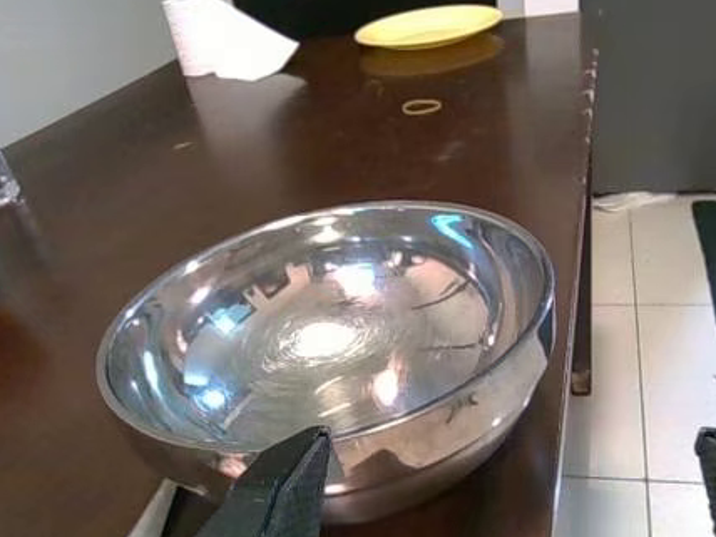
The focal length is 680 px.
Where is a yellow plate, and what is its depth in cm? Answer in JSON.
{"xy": [427, 27], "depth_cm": 94.5}
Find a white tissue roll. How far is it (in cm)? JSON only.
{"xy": [223, 37], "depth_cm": 91.0}
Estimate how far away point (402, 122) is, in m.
0.65
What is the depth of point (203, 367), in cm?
27.8
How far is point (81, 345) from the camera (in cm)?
38.8
